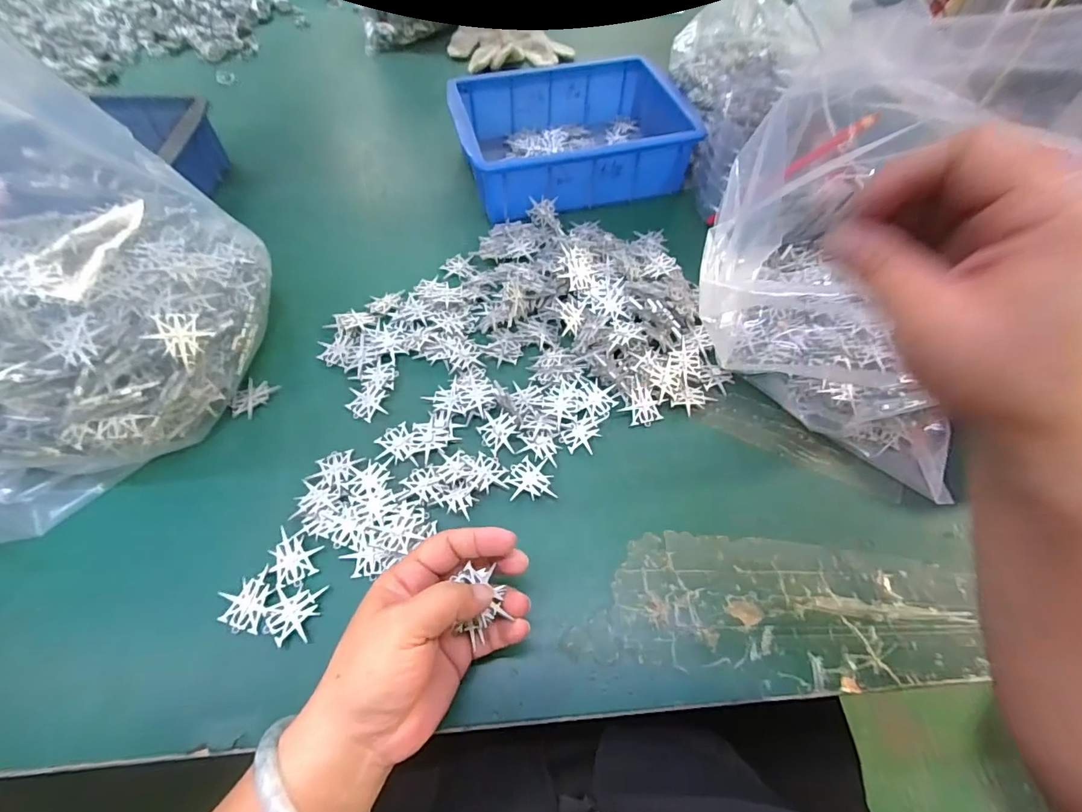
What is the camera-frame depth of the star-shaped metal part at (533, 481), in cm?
35.5
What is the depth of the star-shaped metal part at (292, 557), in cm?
32.4
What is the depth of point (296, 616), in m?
0.303
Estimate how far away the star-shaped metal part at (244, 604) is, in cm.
30.7
